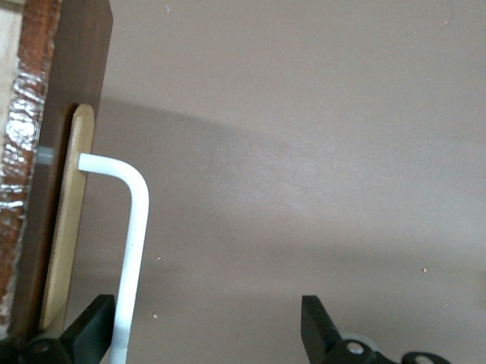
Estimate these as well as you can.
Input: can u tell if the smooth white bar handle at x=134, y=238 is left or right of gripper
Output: My answer: left.
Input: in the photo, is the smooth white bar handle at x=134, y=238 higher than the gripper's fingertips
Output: Yes.
